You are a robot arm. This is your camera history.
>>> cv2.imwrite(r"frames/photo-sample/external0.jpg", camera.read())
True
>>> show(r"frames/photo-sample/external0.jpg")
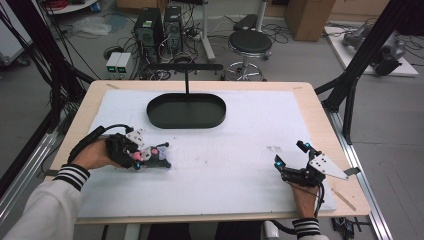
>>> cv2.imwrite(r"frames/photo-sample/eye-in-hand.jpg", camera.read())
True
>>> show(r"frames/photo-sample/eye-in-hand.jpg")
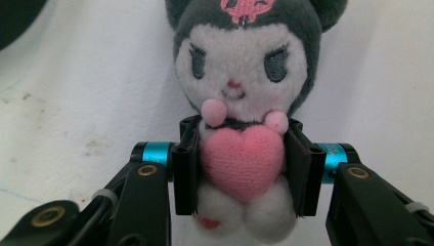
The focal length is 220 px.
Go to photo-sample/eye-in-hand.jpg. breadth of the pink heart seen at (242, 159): 2.6 cm
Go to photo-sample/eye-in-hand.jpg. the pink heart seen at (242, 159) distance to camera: 6.7 cm
